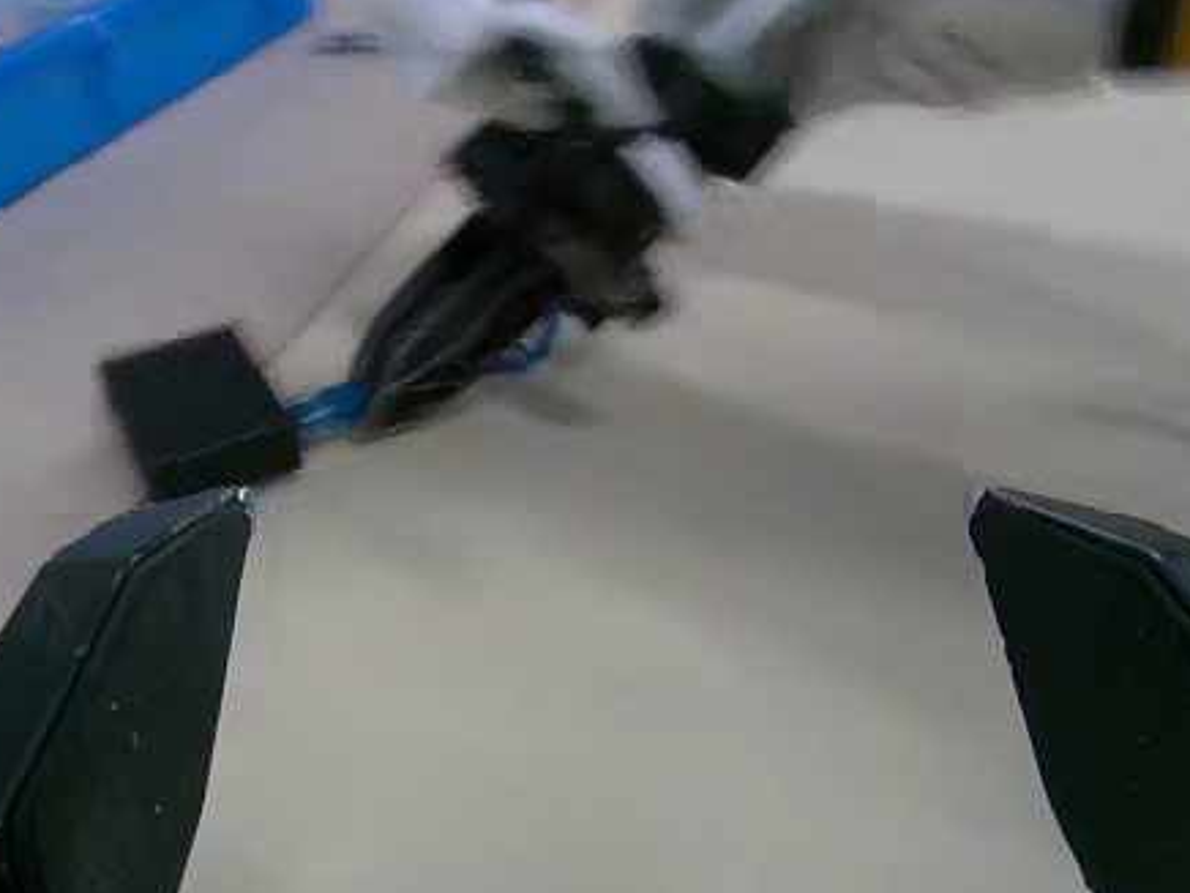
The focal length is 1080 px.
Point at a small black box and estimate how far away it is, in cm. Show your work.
Location: (203, 416)
Edges: (126, 440), (274, 394)
Size in pixels = sqrt((274 - 126)^2 + (440 - 394)^2) = 155 px
Physical size: about 4.4 cm
Depth = focal length * physical size / size in pixels = 1080 * 4.4 / 155 = 30.7 cm
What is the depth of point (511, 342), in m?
0.32
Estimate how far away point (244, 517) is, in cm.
10.1
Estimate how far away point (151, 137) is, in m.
0.49
